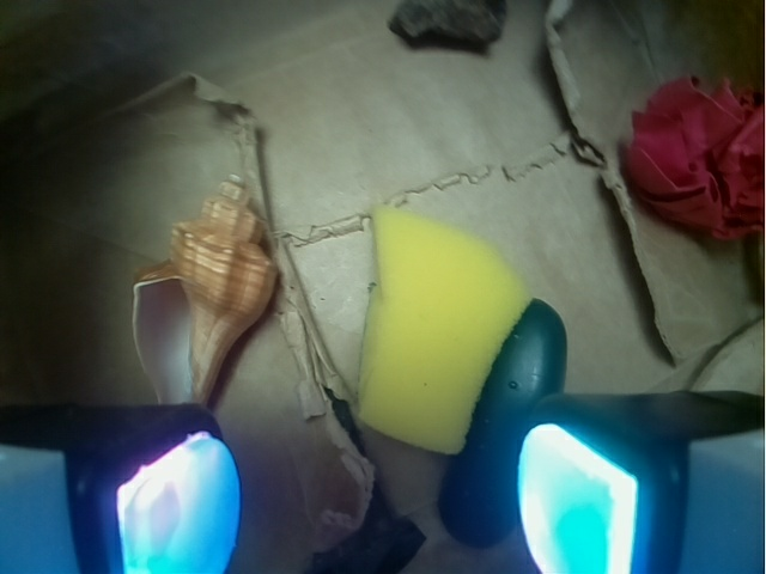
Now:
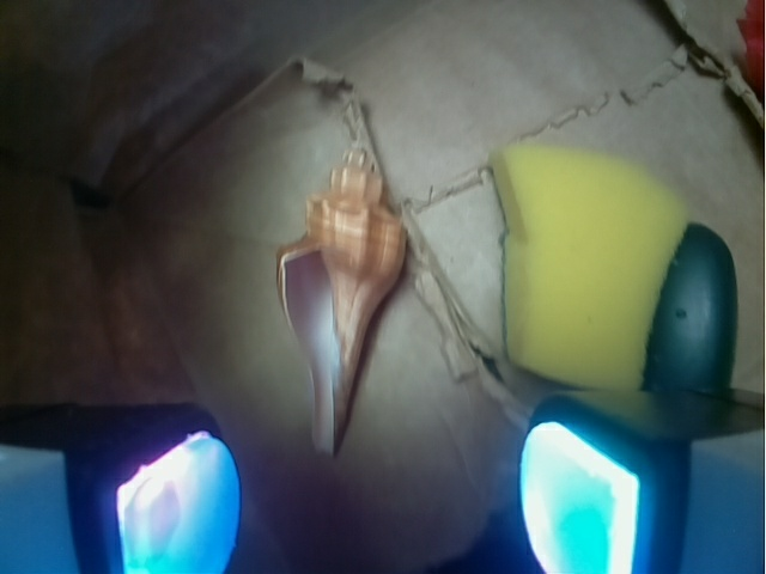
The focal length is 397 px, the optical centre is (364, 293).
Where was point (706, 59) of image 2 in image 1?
[587, 148]
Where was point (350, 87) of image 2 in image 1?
[246, 112]
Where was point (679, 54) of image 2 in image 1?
[561, 140]
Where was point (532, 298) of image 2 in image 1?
[377, 355]
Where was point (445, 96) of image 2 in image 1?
[342, 138]
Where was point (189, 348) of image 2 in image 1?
[38, 352]
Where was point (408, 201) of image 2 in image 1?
[288, 235]
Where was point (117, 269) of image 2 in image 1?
out of view
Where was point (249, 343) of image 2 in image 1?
[103, 356]
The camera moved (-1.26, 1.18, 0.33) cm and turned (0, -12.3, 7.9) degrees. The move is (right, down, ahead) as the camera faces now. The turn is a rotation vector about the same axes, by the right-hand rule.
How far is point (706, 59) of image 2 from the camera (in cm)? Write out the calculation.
In image 1: (587, 148)
Lens distortion: too large to triangulate
Estimated depth ≈ 10.8 cm
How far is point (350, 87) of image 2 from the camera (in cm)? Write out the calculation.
In image 1: (246, 112)
Lens distortion: small
With the camera's turn undone = (246, 112) rotated by (0, 12.3, -7.9) degrees = (312, 132)
Parallax in y = 132 - 87 = 45 px
Pixels from centre = 132 - 293 = -161 px
Depth = (focal length × move down - pixels from centre × move ahead) / parallax = (397 × 1.18 - (-161) × 0.33) / 45 = (468.46 - (-53.13)) / 45 = 521.59 / 45 = 11.6 cm
